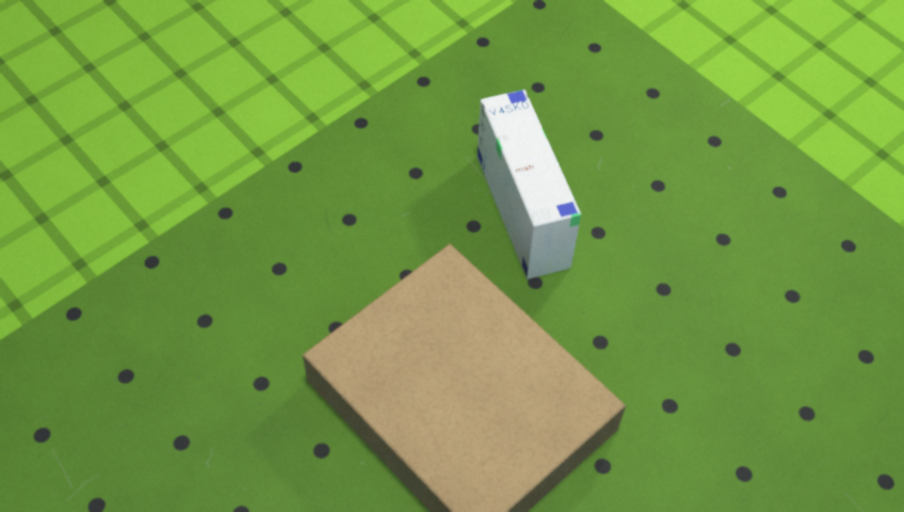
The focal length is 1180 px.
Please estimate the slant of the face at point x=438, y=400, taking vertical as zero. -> 90 degrees
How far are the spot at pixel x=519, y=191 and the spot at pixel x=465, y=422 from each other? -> 4.9 inches
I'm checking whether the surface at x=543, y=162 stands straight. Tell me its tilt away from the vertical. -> 90 degrees
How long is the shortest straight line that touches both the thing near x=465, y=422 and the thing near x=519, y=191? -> 1.1 inches
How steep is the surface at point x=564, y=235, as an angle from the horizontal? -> 90 degrees
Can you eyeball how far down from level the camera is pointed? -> 57 degrees
